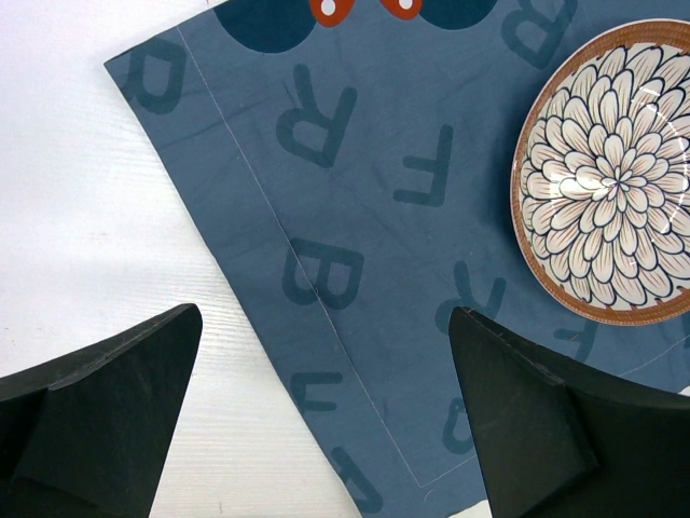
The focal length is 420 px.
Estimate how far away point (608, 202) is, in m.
0.311
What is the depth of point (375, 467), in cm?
32.7
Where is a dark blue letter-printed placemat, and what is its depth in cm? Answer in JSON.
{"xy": [336, 159], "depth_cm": 28.6}
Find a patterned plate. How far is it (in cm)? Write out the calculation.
Position in the image: (599, 196)
Endpoints: (600, 36), (600, 321)
Size in pixels = 321 - 36 = 285 px
Actual size ≈ 18.9 cm
Distance = focal length * actual size / size in pixels = 420 * 18.9 / 285 = 27.9 cm
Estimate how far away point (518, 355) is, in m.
0.096
